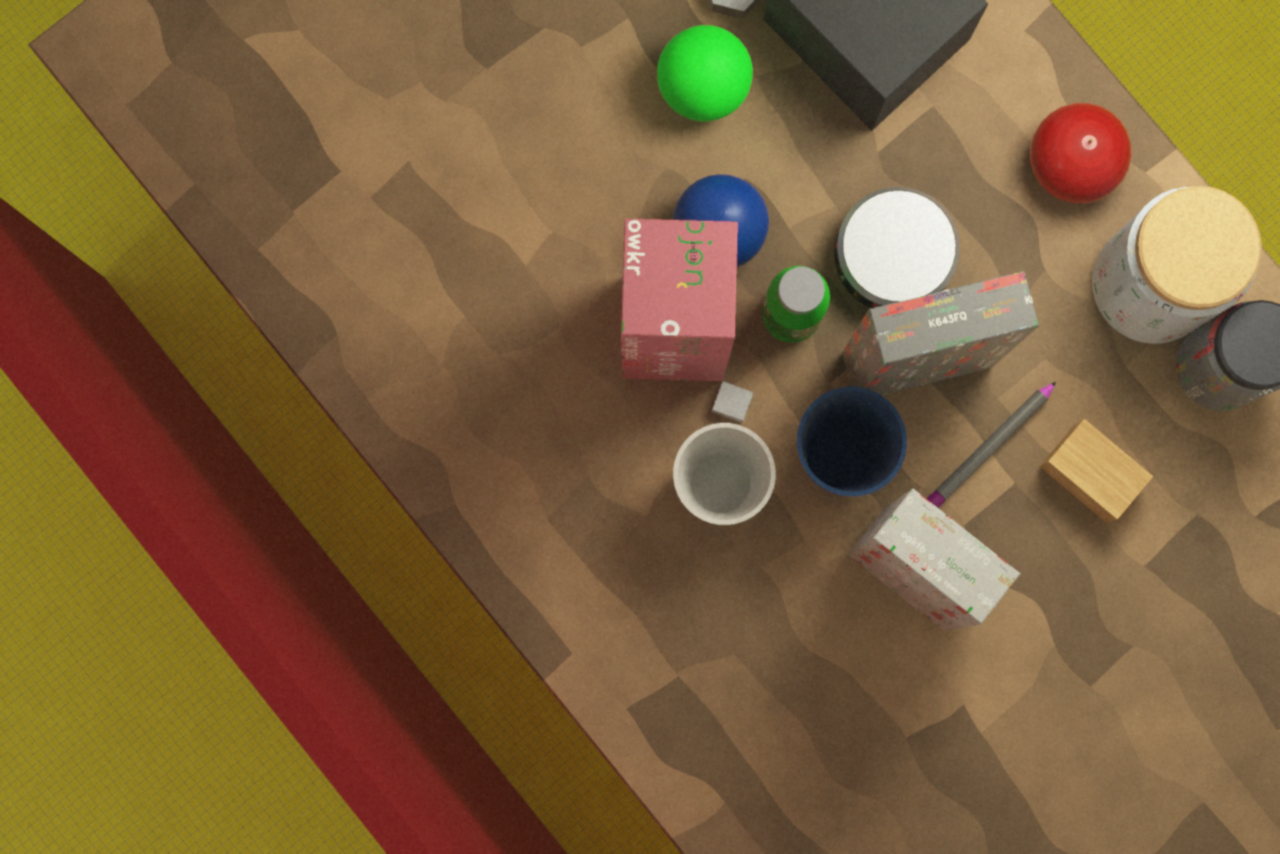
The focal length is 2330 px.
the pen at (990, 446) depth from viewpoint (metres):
1.62
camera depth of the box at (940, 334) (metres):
1.45
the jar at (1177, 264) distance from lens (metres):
1.50
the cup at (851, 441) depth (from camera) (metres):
1.63
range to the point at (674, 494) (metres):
1.63
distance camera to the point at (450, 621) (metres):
2.25
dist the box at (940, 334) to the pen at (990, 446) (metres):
0.20
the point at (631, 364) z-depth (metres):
1.56
